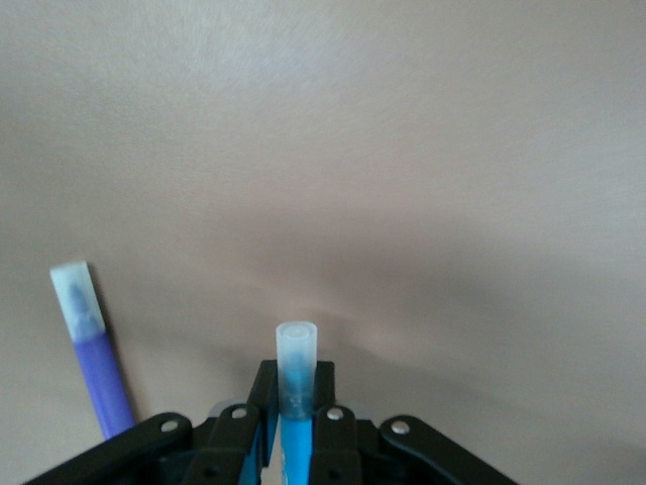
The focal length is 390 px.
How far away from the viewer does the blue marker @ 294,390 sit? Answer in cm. 14.3 cm.
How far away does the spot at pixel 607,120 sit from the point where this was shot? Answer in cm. Looks like 16.7 cm.
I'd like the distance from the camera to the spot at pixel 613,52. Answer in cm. Depth: 16.1 cm.
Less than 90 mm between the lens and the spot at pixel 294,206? No
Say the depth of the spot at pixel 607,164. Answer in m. The depth is 0.171 m.
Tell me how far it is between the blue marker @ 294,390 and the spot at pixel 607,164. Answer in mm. ~165 mm
